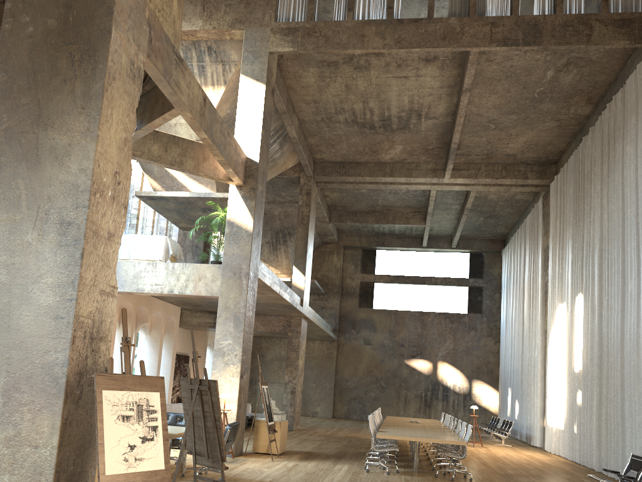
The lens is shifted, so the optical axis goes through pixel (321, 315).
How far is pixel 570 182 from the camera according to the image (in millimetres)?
15965

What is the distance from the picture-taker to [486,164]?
731 inches

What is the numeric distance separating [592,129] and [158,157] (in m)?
10.9

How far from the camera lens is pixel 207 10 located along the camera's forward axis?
41.2 feet

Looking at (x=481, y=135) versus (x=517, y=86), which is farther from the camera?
(x=481, y=135)

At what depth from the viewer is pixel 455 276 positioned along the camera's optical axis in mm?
55395

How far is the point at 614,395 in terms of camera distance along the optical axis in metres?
11.8

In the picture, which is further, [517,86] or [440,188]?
[440,188]

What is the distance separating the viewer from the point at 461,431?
11.5 m

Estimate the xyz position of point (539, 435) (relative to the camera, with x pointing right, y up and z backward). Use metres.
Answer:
(7.19, -3.95, -18.12)

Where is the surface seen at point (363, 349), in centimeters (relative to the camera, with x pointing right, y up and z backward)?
(213, -173, -2779)

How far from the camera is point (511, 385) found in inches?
906

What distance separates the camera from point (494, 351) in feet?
88.2

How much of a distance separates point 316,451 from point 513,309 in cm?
1352

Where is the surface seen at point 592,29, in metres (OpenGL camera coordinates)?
(5.53, 5.82, -11.23)

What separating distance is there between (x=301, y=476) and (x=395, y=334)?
1879cm

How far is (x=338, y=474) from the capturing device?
9896mm

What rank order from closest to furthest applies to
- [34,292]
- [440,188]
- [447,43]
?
[34,292] → [447,43] → [440,188]

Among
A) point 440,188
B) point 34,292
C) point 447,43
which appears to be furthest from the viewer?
point 440,188

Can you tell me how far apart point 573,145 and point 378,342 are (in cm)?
1382

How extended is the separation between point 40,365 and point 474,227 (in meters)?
23.6

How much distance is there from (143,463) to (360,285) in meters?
24.1

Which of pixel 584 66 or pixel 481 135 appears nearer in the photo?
pixel 584 66
